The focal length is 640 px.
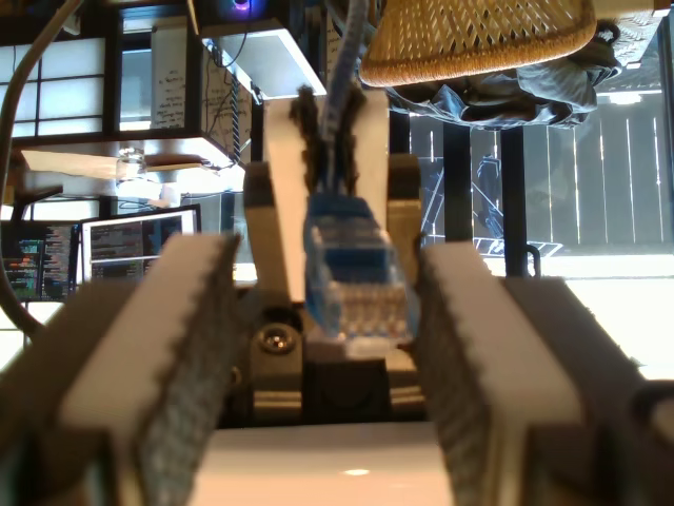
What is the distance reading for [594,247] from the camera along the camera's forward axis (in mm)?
2559

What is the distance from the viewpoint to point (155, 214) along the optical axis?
1.946 metres

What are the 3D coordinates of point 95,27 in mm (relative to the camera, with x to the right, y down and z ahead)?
(-811, -776, 2194)

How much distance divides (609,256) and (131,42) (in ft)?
6.428

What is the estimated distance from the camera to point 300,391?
124mm

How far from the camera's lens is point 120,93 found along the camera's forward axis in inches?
85.73

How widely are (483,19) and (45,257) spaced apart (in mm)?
1614

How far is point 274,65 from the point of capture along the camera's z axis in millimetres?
1567

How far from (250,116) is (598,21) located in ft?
3.376

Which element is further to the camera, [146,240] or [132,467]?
[146,240]

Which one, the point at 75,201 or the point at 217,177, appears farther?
the point at 75,201

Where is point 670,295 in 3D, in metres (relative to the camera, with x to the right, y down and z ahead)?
(1.310, 0.151, 2.525)

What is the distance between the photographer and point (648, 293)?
2.544m

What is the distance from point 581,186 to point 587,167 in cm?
7.7

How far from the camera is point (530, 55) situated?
1.103m

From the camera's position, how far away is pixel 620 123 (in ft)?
8.347

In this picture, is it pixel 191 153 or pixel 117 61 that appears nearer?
pixel 191 153

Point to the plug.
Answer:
[356, 277]
